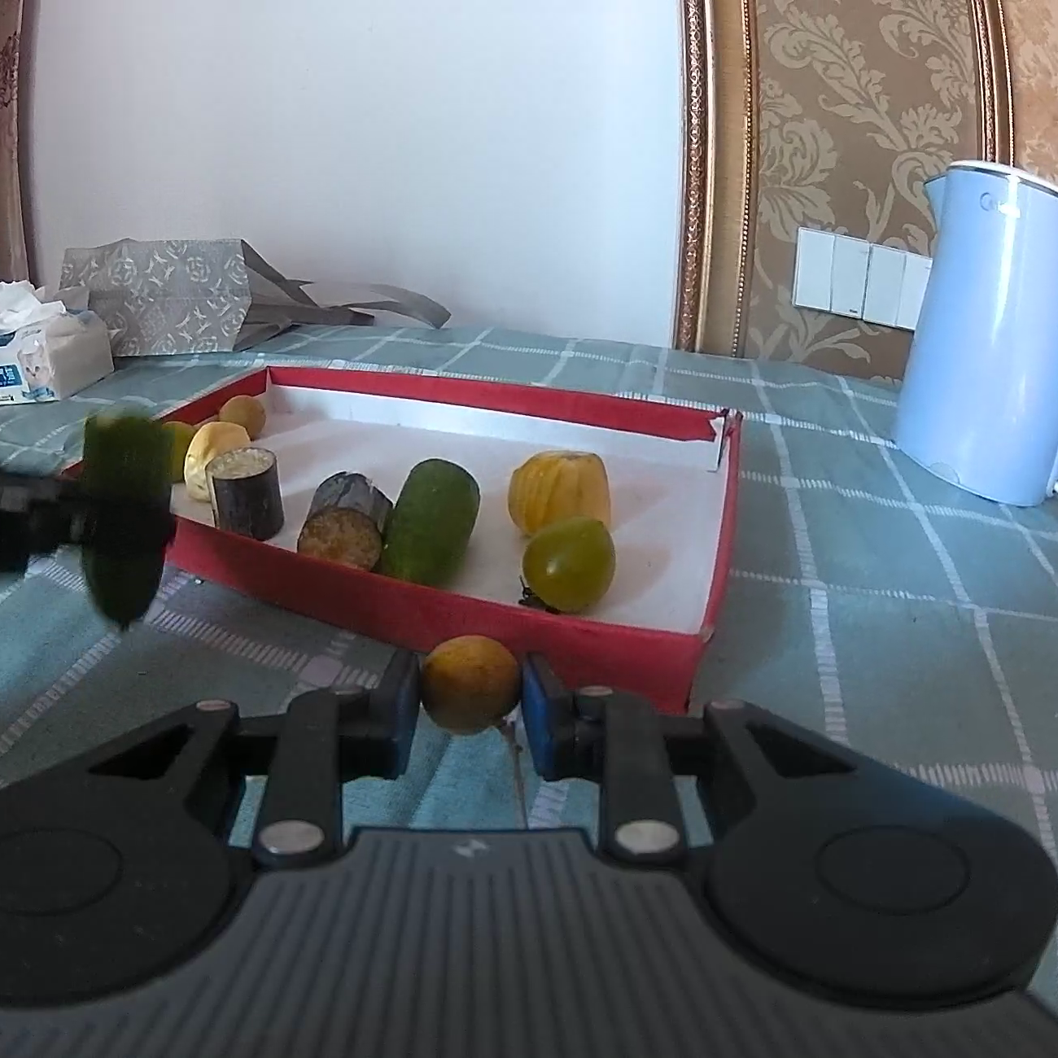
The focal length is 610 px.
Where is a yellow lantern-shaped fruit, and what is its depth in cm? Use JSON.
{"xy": [553, 487], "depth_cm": 25.2}
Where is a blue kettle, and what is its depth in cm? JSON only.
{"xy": [959, 427], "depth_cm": 31.6}
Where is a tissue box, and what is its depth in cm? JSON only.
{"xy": [55, 358], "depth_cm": 48.2}
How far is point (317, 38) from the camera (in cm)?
65.0
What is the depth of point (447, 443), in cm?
36.0
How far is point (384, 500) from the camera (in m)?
0.254
